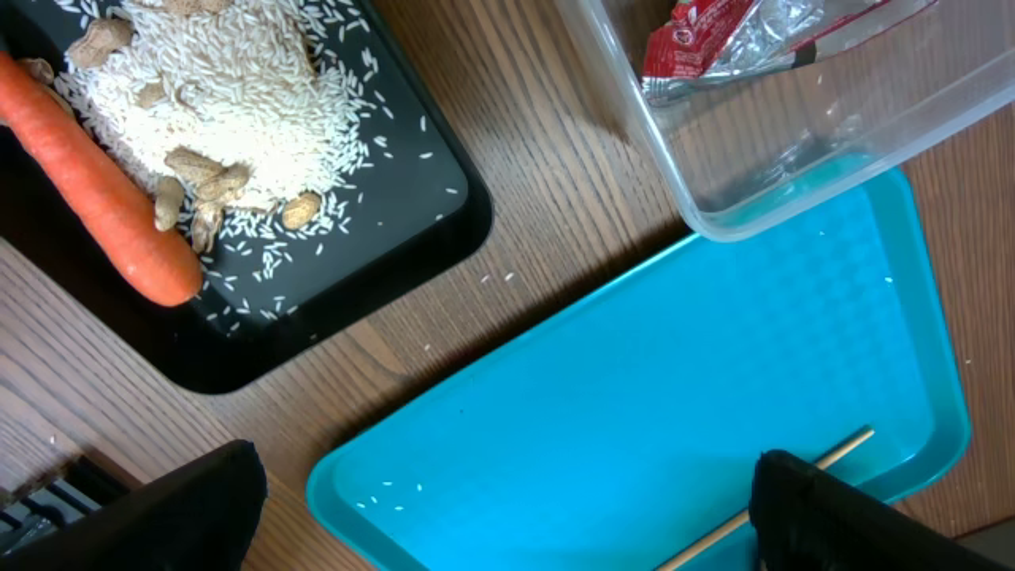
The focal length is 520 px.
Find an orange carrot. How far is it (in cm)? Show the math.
Position in the image: (95, 189)
Endpoints: (64, 200), (115, 160)
Span in pixels = √((115 − 64)² + (200 − 160)²) = 65 px
Real span ≈ 2.7 cm
Distance from the camera = focal length × real span ÷ span in pixels = 520 × 2.7 ÷ 65 = 21.6 cm
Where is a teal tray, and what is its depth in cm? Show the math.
Position in the image: (636, 395)
Endpoints: (319, 522), (943, 320)
Span in pixels = √((943 − 319)² + (522 − 320)²) = 656 px
Real span ≈ 43.3 cm
Distance from the camera = focal length × real span ÷ span in pixels = 520 × 43.3 ÷ 656 = 34.3 cm
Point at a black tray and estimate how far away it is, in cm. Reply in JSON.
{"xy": [365, 272], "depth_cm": 28.3}
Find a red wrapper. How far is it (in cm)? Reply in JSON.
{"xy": [697, 32], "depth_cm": 20.6}
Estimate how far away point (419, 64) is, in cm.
24.2
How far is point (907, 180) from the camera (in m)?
0.297
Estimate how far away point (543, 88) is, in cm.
25.3
